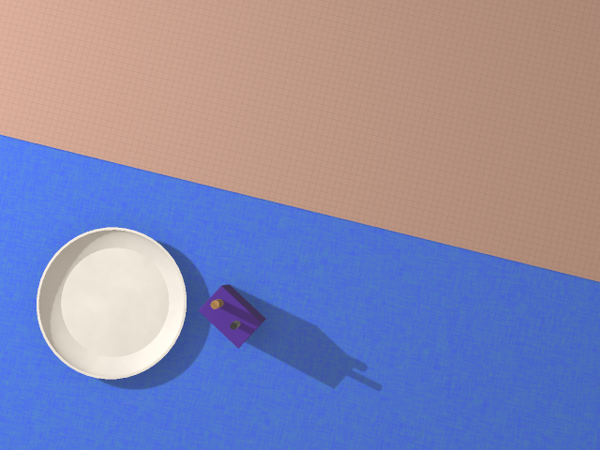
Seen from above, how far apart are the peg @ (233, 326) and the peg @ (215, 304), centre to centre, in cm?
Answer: Roughly 3.3 centimeters.
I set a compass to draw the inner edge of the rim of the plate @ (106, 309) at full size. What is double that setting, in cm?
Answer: Roughly 19.0 centimeters.
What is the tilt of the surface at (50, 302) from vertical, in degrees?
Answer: Roughly 60 degrees.
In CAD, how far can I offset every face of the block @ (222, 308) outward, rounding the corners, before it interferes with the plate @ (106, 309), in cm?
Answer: Roughly 2.5 centimeters.
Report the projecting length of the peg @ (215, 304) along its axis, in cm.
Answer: Roughly 3.7 centimeters.
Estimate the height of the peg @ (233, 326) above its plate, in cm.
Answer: Roughly 3.4 centimeters.
